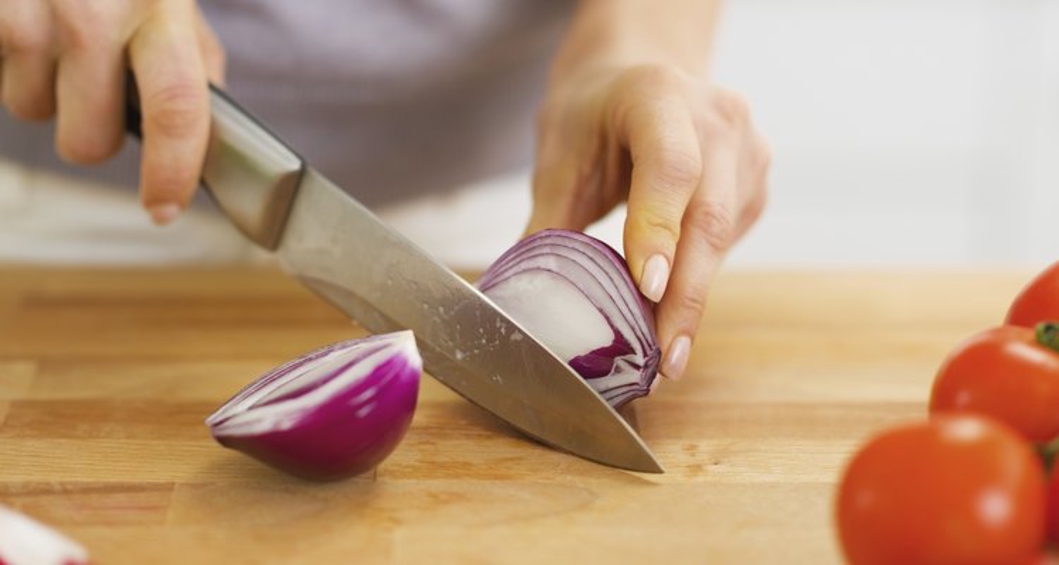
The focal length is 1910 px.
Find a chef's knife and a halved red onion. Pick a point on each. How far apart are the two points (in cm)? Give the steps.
Chef's knife: pixel (403, 293), depth ≈ 71.6 cm
Halved red onion: pixel (328, 407), depth ≈ 63.2 cm
Offset in the image plane ≈ 4.2 cm
Depth offset = 71.6 - 63.2 = 8.4 cm
Total distance = √(offset in the image plane² + depth offset²) = √(4.2² + 8.4²) = 9.4 cm
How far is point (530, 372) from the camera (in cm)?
68.1
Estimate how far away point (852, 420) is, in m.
0.73
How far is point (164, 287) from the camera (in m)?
0.85
